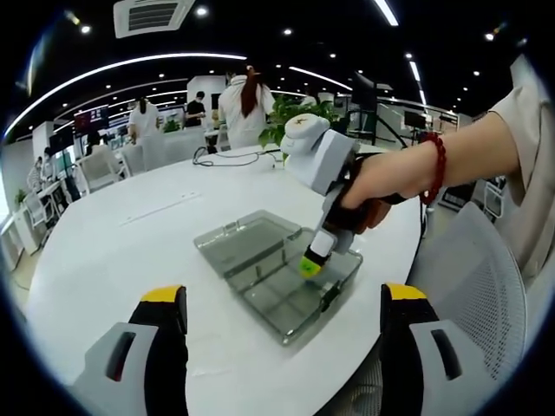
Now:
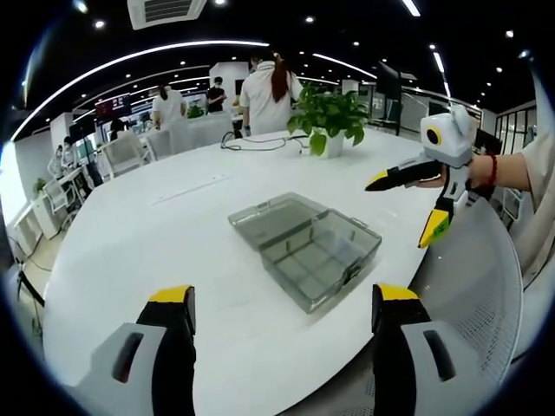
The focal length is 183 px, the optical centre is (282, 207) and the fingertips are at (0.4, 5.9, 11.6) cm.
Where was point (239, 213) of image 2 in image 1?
[206, 235]
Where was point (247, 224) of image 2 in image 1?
[214, 248]
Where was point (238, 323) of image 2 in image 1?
[208, 358]
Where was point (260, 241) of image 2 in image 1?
[228, 267]
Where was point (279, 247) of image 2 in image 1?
[248, 273]
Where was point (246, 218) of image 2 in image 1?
[213, 241]
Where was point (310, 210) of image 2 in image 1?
[283, 229]
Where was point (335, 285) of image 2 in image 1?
[313, 313]
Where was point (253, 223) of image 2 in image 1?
[221, 246]
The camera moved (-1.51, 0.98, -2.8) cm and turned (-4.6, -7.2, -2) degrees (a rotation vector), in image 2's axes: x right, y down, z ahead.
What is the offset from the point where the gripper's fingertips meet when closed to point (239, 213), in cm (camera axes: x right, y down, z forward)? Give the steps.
Same point in image 1: (206, 235)
Lens distortion: small
With the camera's turn undone = (206, 235) rotated by (4.6, 7.2, 2) degrees = (232, 217)
Shift in x = 232 - 239 = -7 px, too small to triangulate
Depth by eye ≈ 35.1 cm
Right of the camera ≈ -8.3 cm
Down from the camera ≈ 1.3 cm
From the fingertips = (right, down, depth) - fingertips = (-8.3, 1.3, 35.1) - (0.4, 5.9, 11.6) = (-8.7, -4.6, 23.5) cm
Would closing now pinch that exact spot? no
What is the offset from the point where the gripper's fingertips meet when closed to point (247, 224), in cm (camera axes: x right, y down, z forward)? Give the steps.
Same point in image 1: (214, 248)
Lens distortion: small
With the camera's turn undone = (214, 248) rotated by (4.6, 7.2, 2) degrees = (239, 230)
Shift in x = 239 - 247 = -8 px, too small to triangulate
Depth by eye ≈ 32.8 cm
Right of the camera ≈ -6.3 cm
Down from the camera ≈ 3.2 cm
From the fingertips = (right, down, depth) - fingertips = (-6.3, 3.2, 32.8) - (0.4, 5.9, 11.6) = (-6.7, -2.7, 21.2) cm
Would closing now pinch that exact spot? no
